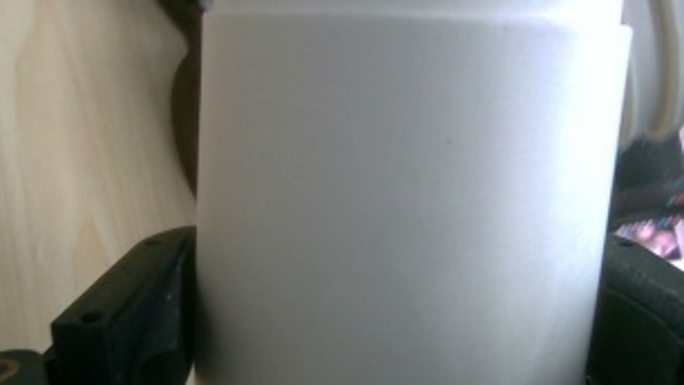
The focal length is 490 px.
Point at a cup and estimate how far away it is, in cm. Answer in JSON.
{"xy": [401, 254], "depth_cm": 6.1}
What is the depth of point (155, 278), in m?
0.074
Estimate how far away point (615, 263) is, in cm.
7.9
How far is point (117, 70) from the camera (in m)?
0.184
